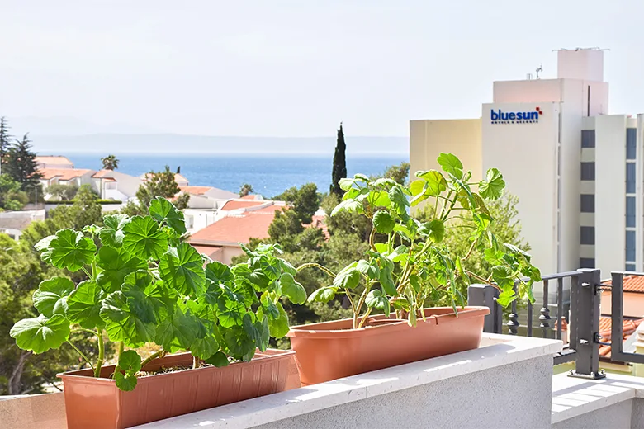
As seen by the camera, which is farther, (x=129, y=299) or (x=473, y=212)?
(x=473, y=212)

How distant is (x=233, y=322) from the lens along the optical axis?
4.43ft

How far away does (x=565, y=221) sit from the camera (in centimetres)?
3053

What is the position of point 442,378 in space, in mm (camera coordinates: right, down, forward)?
(259, 353, 1767)

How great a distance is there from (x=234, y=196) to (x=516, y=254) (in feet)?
204

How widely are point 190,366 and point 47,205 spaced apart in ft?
147

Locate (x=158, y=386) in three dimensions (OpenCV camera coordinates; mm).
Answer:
(-259, 272, 1297)

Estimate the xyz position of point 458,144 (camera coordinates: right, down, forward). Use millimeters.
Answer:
(5293, -2702, 31734)

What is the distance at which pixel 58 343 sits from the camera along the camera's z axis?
1.22 m

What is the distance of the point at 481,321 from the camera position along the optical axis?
2.03 m

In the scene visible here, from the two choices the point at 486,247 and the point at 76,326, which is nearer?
the point at 76,326

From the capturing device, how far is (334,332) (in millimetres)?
1686

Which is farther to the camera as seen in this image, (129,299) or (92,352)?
(92,352)

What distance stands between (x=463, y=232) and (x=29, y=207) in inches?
1150

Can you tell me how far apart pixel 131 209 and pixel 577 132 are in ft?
53.9

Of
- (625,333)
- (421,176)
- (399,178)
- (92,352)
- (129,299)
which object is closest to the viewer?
(129,299)

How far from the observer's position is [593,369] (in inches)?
119

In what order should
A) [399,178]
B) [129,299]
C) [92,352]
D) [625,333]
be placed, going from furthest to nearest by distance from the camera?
1. [399,178]
2. [92,352]
3. [625,333]
4. [129,299]

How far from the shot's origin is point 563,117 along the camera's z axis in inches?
1165

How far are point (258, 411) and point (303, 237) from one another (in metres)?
26.3

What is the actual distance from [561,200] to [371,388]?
98.3ft

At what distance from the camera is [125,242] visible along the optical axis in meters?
1.23

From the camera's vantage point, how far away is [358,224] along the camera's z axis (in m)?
25.1
